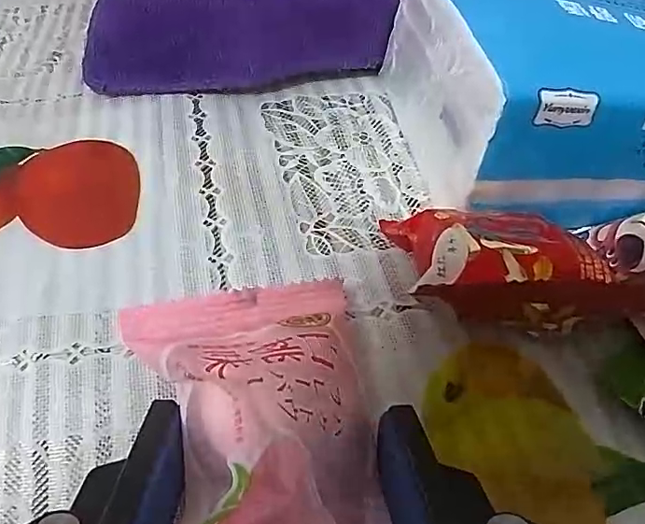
Query: Depth reading at the purple cloth at 236,26?
Result: around 19.3 centimeters
Query: Can you tell if the pink snack packet at 269,448 is more than 6 centimeters away from the camera? (Y/N)
Result: Y
Query: I'd like to know the distance between the blue tissue pack at 600,92 and the pink snack packet at 269,448.
Result: around 11.9 centimeters
Query: Please report the distance between the lens and the surface at 310,246.
Result: around 16.4 centimeters
Query: What's the z-distance of the blue tissue pack at 600,92 from the camera?
Result: around 13.4 centimeters
Query: Depth estimate for the red packet at 516,269, please.
Result: around 11.7 centimeters
Query: Identify the one closer to the camera: the surface at 80,385 or the surface at 10,266.
Result: the surface at 80,385
